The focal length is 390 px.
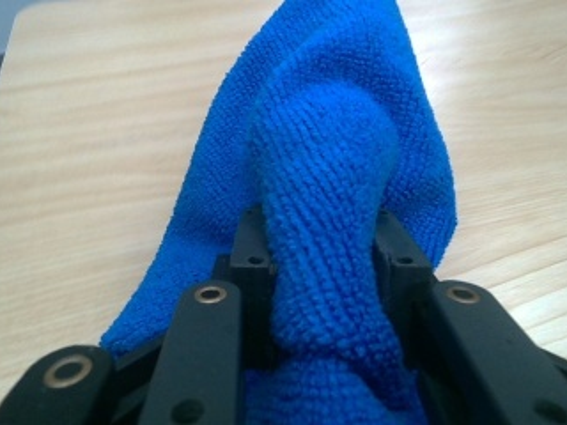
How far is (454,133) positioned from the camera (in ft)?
0.75

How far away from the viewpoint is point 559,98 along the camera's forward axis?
0.25 metres

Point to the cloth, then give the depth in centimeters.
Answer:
(325,177), 8.7 centimeters

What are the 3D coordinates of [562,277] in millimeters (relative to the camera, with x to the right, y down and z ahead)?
(121, 28, 168)

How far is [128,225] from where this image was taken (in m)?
0.18

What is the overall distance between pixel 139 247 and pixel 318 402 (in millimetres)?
127

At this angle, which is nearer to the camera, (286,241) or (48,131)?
(286,241)

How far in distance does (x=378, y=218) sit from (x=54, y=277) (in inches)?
5.49

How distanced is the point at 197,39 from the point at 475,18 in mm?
232

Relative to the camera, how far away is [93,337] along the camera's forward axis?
14.5 cm

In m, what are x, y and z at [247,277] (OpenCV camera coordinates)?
(-0.007, 0.013, 0.078)

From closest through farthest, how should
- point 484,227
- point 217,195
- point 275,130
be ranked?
point 275,130
point 217,195
point 484,227

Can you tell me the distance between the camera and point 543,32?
1.020 feet

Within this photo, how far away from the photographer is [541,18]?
328 mm

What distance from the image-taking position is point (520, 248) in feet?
0.58

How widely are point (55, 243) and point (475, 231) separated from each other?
0.20 metres

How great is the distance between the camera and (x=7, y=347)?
0.466 feet

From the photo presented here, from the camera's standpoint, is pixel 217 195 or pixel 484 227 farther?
pixel 484 227
